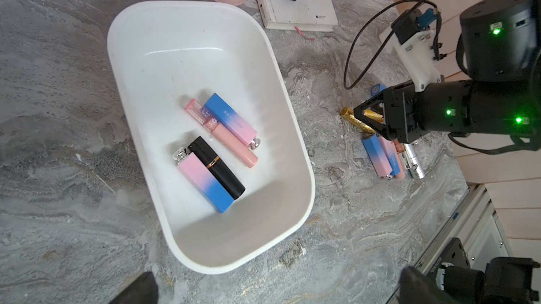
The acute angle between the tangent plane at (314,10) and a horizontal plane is 1 degree.
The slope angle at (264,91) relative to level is 83 degrees.
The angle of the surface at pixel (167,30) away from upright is 10 degrees.
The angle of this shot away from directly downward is 30 degrees.
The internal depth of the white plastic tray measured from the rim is 0.063 m.
